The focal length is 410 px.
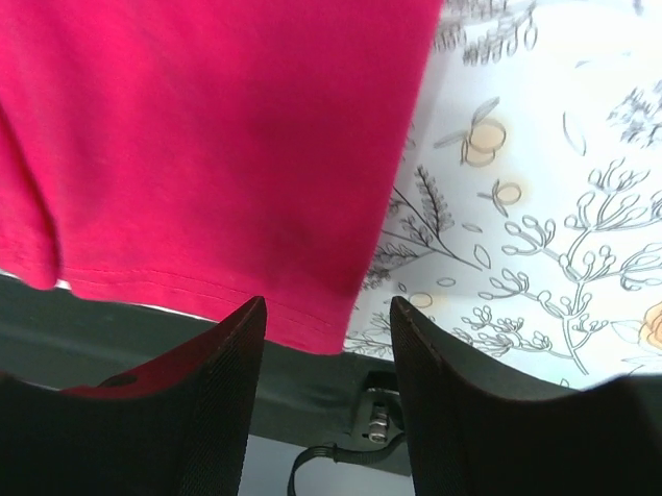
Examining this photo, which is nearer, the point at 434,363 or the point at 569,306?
the point at 434,363

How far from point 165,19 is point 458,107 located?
3.04 inches

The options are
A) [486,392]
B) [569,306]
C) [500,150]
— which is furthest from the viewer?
[569,306]

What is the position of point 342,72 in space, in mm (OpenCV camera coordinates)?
(3, -44, 102)

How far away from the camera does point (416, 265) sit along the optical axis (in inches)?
5.70

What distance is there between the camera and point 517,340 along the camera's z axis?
0.162 m

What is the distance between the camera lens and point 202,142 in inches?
4.81

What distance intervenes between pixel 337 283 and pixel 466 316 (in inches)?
2.06

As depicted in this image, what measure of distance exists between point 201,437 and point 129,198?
0.095m

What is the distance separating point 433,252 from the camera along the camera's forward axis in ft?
0.458

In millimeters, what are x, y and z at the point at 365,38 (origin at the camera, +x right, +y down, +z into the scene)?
(8, -49, 96)

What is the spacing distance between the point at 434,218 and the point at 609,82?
0.183ft

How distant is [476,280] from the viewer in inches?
5.68

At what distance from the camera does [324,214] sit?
0.429 ft

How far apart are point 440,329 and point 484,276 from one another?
4.3 centimetres

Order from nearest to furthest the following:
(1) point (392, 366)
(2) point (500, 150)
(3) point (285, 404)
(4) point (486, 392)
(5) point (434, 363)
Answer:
(4) point (486, 392), (5) point (434, 363), (2) point (500, 150), (1) point (392, 366), (3) point (285, 404)

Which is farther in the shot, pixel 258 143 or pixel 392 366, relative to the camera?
pixel 392 366

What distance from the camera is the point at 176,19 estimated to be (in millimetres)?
101

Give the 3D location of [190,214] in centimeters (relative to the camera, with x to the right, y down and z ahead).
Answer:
(-4.8, -1.2, 14.1)

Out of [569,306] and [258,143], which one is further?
[569,306]

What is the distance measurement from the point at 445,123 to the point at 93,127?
0.343ft

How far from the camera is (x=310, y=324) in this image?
6.53 inches

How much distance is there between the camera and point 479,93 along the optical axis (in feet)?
0.335
